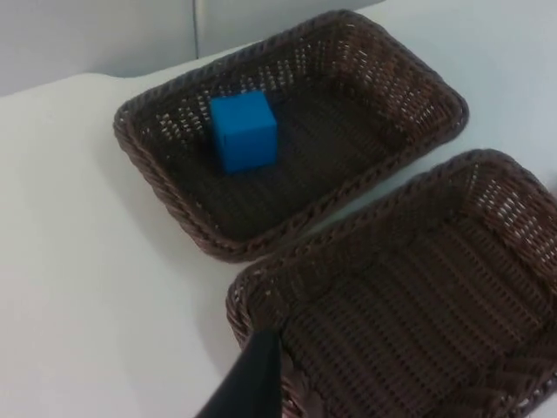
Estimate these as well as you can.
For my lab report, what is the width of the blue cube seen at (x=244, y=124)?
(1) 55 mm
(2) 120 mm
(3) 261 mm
1
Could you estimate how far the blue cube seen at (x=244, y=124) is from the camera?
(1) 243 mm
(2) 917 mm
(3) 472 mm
3
